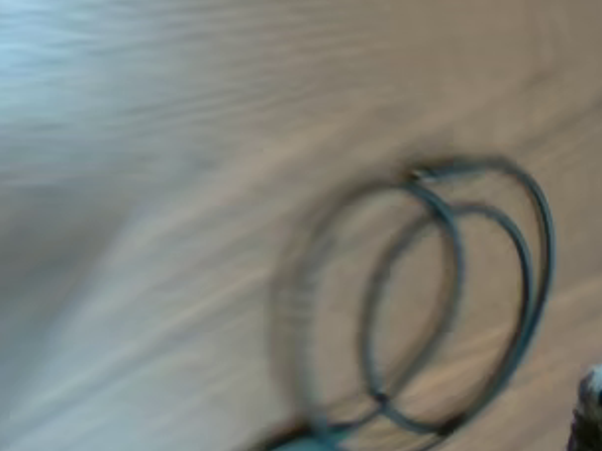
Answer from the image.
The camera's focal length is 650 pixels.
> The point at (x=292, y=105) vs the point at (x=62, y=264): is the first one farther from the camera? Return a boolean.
true
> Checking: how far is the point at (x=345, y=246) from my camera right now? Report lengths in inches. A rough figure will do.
10 in
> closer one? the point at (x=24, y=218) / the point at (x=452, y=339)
the point at (x=24, y=218)
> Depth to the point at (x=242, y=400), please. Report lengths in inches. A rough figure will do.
10 in
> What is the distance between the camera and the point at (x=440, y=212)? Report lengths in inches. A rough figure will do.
11 in
